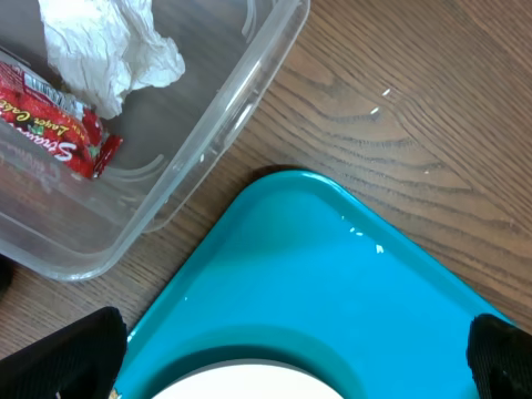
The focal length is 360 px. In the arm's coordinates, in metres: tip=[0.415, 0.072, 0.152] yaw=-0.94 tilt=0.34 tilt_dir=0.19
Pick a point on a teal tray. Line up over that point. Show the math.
Teal tray: pixel (305, 288)
Spot straight below the gripper: (262, 216)
Gap right in the picture ≈ 0.030 m
Gap up in the picture ≈ -0.053 m
Picture right, in the arm's axes = (cos(yaw), sin(yaw)) = (cos(-0.94), sin(-0.94)) = (0.590, -0.808)
Picture up, in the arm's axes = (-sin(yaw), cos(yaw)) = (0.808, 0.590)
Move = gap right * picture right + gap up * picture up = 0.030 * (0.590, -0.808) + (-0.053) * (0.808, 0.590) = (-0.025, -0.056) m
New position = tip + move = (0.415, 0.072) + (-0.025, -0.056) = (0.390, 0.016) m
Distance to move = sqrt((-0.025)^2 + (-0.056)^2) = 0.061 m
Already lined up (within 0.02 m)? 0.061 >= 0.02, so no
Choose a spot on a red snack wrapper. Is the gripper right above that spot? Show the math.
Red snack wrapper: pixel (47, 114)
Spot straight below the gripper: (262, 216)
Gap right in the picture ≈ -0.118 m
Gap up in the picture ≈ 0.064 m
Picture right, in the arm's axes = (cos(yaw), sin(yaw)) = (cos(-0.94), sin(-0.94)) = (0.590, -0.808)
Picture up, in the arm's axes = (-sin(yaw), cos(yaw)) = (0.808, 0.590)
Move = gap right * picture right + gap up * picture up = -0.118 * (0.590, -0.808) + 0.064 * (0.808, 0.590) = (-0.018, 0.133) m
New position = tip + move = (0.415, 0.072) + (-0.018, 0.133) = (0.397, 0.205) m
Distance to move = sqrt((-0.018)^2 + 0.133^2) = 0.134 m
Lined up (within 0.02 m)? 0.134 >= 0.02, so no
